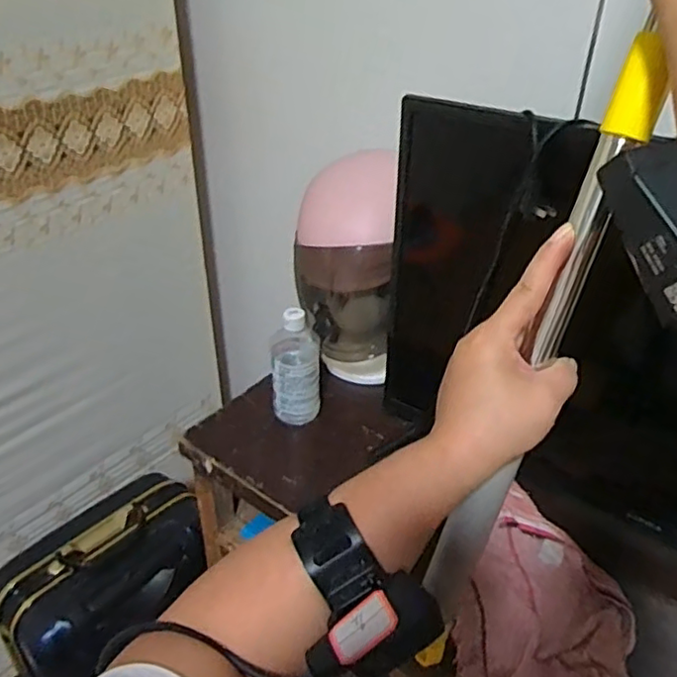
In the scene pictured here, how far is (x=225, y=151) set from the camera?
4.435 ft

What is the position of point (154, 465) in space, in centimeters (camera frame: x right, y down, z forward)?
(-41.8, 29.0, 141.4)

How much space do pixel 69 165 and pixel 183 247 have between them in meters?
0.309

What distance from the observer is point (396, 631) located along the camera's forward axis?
12.28 inches

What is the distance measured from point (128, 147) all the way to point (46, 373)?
0.441 metres

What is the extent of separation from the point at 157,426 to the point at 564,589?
3.153ft

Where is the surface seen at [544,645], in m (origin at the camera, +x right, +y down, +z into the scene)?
(0.213, 0.317, 0.639)

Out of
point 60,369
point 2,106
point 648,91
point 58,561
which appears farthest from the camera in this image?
point 60,369

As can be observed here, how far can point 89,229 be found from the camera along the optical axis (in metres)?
1.097

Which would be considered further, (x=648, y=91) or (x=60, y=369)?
(x=60, y=369)

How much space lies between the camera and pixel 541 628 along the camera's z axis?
65.4 centimetres

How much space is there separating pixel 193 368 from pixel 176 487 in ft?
1.057

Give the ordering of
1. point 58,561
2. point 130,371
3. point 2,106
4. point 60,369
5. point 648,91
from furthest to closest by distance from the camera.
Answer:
point 130,371 > point 60,369 > point 58,561 > point 2,106 > point 648,91

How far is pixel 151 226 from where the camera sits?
120.6cm

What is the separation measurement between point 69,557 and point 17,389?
1.029 feet

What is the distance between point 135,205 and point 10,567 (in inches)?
26.28

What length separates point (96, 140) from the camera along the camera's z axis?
1.038 metres

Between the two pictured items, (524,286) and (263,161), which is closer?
(524,286)

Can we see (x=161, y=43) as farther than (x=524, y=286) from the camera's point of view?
Yes

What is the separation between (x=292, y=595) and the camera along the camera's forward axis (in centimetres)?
33.7

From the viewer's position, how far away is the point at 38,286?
3.506 feet

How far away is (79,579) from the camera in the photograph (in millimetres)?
1011

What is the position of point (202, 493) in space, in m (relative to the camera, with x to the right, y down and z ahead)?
(-0.200, 0.227, 0.910)
